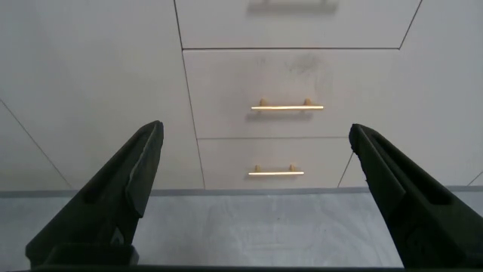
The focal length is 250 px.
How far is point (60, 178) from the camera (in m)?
0.69
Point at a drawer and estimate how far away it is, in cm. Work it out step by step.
Pixel: (222, 23)
Edges: (179, 24), (410, 24)
Span in the image = 410 - 179 = 231 px
Real span ≈ 39.1 cm
Distance = focal length × real span / span in the image = 250 × 39.1 / 231 = 42.3 cm
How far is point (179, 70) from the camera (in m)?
0.47
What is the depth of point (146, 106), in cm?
52.3
